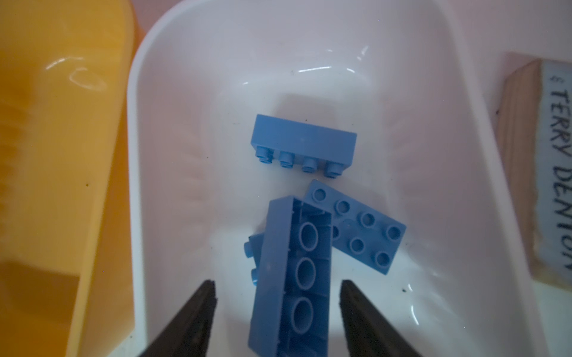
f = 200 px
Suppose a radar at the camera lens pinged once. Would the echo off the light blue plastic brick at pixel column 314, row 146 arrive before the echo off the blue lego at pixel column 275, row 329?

no

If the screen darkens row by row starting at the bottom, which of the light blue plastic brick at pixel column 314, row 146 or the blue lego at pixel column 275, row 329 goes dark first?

the blue lego

